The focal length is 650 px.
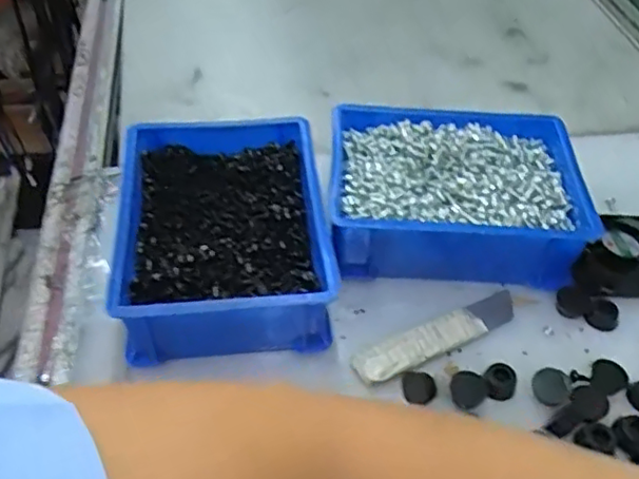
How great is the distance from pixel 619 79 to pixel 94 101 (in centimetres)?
55.7

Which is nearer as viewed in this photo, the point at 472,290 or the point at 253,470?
the point at 253,470

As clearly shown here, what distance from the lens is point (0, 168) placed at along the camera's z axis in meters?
1.24

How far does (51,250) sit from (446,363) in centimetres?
31.2

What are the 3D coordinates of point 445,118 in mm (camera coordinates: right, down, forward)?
(108, -103, 554)

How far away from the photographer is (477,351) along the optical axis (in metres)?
0.46

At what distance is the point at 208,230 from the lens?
486mm

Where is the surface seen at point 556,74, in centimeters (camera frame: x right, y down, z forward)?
(26.5, -18.5, 72.6)

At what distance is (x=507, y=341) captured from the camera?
18.34 inches

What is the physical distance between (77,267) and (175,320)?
5.32 inches

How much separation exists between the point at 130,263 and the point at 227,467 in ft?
0.81

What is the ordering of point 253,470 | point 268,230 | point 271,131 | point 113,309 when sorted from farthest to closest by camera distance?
point 271,131 → point 268,230 → point 113,309 → point 253,470

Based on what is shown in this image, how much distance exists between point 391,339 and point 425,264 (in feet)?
0.22

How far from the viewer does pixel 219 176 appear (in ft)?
1.74

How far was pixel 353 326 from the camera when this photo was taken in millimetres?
475

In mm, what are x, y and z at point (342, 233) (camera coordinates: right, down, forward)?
(16, -4, 459)

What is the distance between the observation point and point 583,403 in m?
0.42

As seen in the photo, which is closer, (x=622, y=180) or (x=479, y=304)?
(x=479, y=304)

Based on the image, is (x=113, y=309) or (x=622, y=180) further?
(x=622, y=180)

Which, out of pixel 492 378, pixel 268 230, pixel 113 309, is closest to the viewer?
pixel 113 309

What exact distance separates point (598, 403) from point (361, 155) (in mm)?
252

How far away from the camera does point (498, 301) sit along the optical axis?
1.611 ft

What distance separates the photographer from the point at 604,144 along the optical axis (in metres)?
0.64
